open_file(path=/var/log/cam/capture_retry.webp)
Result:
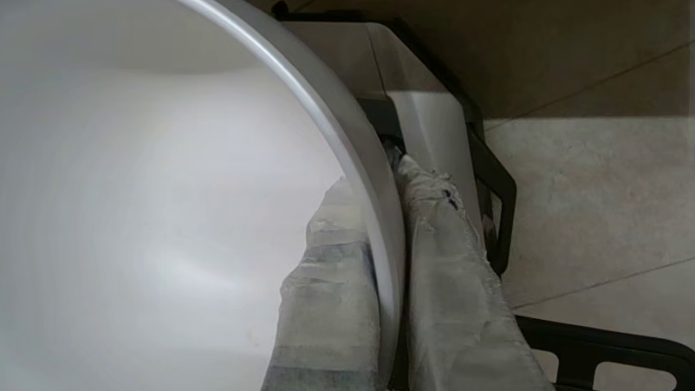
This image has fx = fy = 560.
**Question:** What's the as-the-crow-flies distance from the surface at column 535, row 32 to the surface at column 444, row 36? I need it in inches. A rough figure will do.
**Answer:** 5 inches

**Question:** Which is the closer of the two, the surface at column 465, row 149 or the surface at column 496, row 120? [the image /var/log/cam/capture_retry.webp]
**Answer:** the surface at column 465, row 149

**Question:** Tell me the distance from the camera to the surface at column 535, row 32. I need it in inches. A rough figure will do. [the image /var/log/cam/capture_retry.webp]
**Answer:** 32 inches

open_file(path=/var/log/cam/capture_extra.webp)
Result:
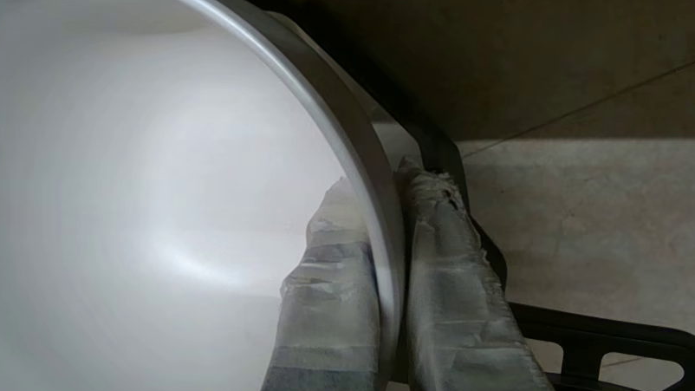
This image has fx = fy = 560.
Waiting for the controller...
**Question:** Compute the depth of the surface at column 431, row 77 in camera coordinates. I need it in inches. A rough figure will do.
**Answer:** 24 inches

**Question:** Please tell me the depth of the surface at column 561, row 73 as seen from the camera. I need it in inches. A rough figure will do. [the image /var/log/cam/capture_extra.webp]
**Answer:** 22 inches

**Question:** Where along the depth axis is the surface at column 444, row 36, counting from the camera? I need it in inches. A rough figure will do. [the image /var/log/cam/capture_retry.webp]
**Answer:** 33 inches

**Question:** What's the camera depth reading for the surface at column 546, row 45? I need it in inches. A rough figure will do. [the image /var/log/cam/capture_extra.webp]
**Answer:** 22 inches

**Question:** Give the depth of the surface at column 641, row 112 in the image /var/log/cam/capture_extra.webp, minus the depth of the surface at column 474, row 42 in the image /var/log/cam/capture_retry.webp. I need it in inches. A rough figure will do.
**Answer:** -11 inches

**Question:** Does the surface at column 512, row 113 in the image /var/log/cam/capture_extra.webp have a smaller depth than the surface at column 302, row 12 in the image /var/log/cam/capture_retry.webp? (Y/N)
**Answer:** Y

